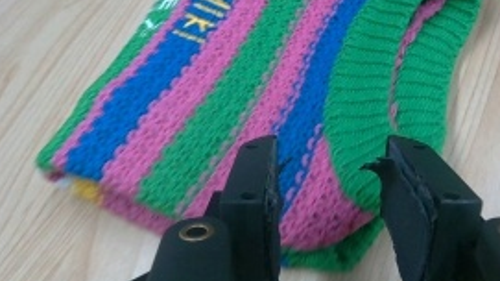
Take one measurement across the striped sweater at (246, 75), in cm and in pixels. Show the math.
True size ≈ 12.7 cm
Endpoints: (129, 41), (443, 133)
Size in the image = √((443 − 129)² + (133 − 41)²) = 327 px
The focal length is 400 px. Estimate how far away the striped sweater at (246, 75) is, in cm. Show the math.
Distance = focal length × true size / size in the image = 400 × 12.7 / 327 = 15.5 cm
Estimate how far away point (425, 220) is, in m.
0.080
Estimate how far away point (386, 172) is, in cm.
10.3
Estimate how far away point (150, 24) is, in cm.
16.3
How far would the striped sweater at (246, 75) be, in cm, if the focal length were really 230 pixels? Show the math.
Distance = focal length × true size / size in the image = 230 × 12.7 / 327 = 8.9 cm
